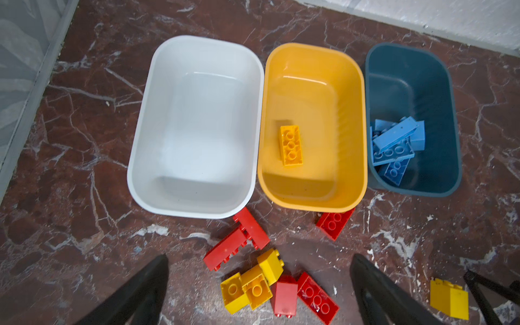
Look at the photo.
In the camera image, which one lacks the other on its right side: the yellow lego located at (448, 297) or the yellow brick located at (269, 263)? Answer: the yellow lego
Which way would a fan aimed from the yellow lego located at (448, 297) at the yellow brick located at (269, 263) push the air, right or left as seen by the camera? Answer: left
